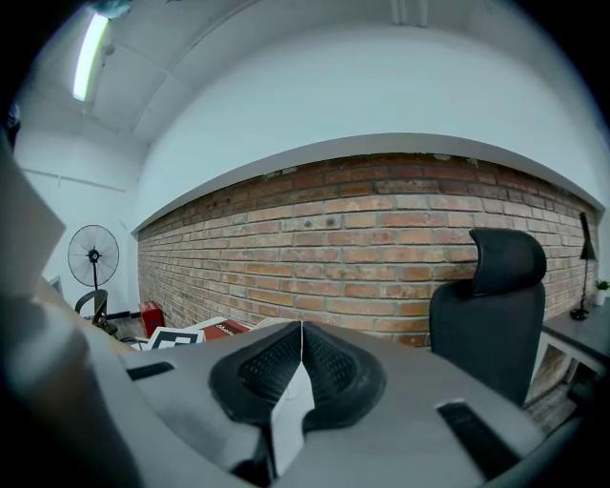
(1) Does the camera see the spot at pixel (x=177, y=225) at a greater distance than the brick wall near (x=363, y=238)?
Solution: Yes.
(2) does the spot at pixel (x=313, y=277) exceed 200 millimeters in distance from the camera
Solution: Yes.
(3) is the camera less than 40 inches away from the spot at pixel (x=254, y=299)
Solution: Yes.
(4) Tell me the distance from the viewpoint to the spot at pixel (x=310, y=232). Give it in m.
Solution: 0.515
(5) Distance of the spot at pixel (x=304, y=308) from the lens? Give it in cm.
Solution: 50.9
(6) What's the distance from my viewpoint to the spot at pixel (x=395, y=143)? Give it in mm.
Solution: 336
